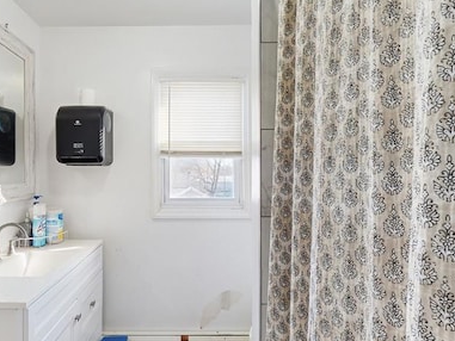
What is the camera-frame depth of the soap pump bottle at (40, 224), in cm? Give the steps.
Opposite edges: (38, 194), (39, 247)
Physical span across the line of sight: about 33.5 cm
Span in pixels = sqrt((39 - 38)^2 + (247 - 194)^2) = 53 px
Focal length: about 320 px
Distance from the camera = focal length * physical span / span in pixels = 320 * 33.5 / 53 = 202.3 cm
